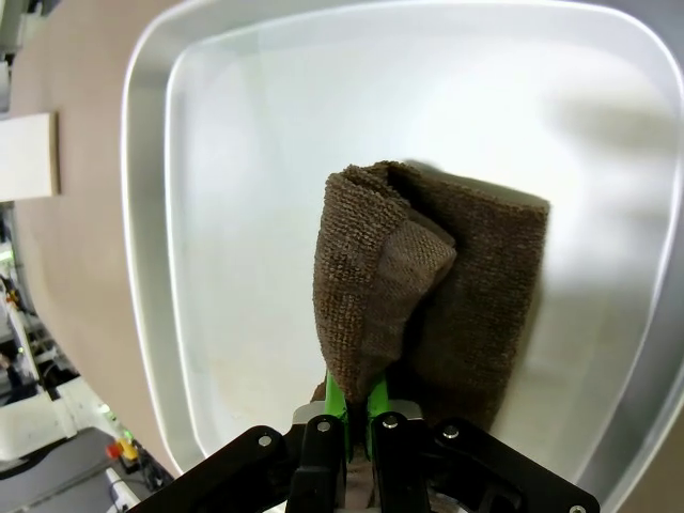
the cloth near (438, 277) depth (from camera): 12 centimeters.
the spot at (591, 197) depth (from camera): 11 centimeters.
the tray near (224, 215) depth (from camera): 21 centimeters.
